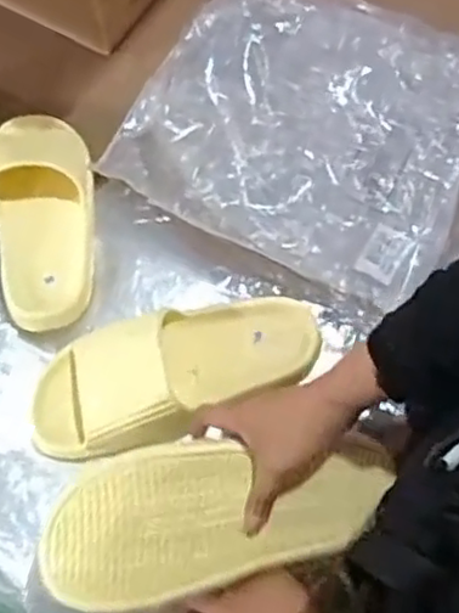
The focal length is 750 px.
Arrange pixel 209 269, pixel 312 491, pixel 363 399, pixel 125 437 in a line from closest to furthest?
pixel 363 399
pixel 312 491
pixel 125 437
pixel 209 269

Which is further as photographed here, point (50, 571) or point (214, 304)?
point (214, 304)

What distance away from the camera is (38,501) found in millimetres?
650

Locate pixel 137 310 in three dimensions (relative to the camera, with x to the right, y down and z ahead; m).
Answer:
(-0.086, 0.002, 0.722)

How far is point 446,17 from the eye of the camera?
0.837 meters

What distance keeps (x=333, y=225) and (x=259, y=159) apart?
0.334 feet

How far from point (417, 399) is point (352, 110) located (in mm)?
367

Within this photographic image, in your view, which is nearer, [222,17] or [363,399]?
[363,399]

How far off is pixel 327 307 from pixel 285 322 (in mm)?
52

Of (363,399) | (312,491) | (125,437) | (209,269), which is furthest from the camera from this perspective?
(209,269)

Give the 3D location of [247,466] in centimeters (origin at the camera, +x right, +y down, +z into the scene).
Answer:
(1.4, 11.6, 58.1)

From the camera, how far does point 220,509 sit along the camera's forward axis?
22.87 inches

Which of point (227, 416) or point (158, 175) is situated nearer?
point (227, 416)

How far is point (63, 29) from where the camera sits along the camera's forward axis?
2.756ft

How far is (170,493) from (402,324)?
0.682 feet

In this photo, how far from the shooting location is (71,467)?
66.8cm

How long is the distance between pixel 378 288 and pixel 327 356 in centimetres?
8.3

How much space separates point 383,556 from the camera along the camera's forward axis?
1.455 ft

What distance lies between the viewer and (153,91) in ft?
2.581

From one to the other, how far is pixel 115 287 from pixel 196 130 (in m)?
0.183

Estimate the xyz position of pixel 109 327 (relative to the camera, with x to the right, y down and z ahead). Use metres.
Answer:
(-0.107, 0.017, 0.691)

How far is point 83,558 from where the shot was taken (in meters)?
0.558

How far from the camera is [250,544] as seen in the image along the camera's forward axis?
0.584 metres
